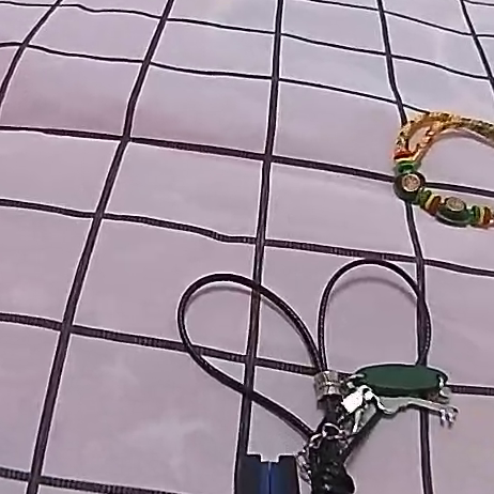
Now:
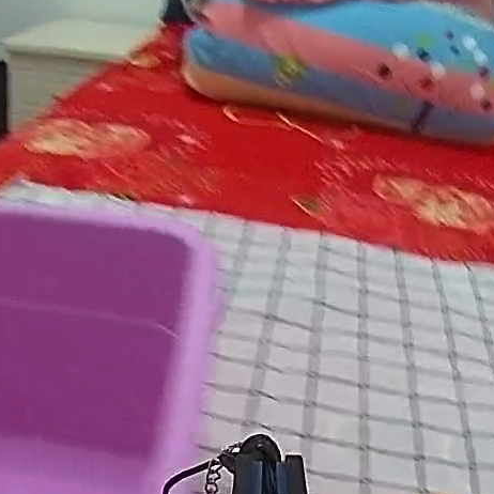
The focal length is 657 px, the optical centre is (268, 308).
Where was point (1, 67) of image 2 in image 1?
out of view
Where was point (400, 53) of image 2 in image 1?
out of view
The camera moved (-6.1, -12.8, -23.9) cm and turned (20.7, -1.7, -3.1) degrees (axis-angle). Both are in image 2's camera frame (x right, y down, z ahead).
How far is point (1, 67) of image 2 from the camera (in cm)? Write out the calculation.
Match in image 1: out of view, so can't triangulate
Depth by eye ≈ 200.6 cm
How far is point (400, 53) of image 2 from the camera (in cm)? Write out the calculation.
Match in image 1: out of view, so can't triangulate
Depth by eye ≈ 110.2 cm
